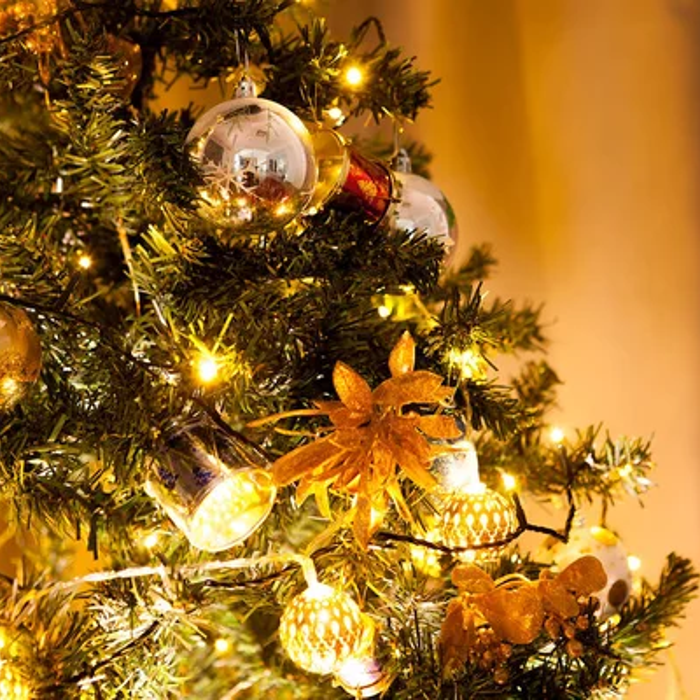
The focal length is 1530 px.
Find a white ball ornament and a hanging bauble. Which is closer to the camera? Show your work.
White ball ornament: pixel (606, 559), depth ≈ 89.8 cm
Hanging bauble: pixel (252, 163), depth ≈ 71.5 cm
Compare the depths: 71.5 < 89.8
Closer to the camera: hanging bauble
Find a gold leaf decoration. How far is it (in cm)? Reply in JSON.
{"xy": [371, 440], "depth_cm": 72.1}
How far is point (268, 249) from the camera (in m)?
0.788
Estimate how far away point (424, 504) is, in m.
0.820
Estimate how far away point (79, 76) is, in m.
0.744
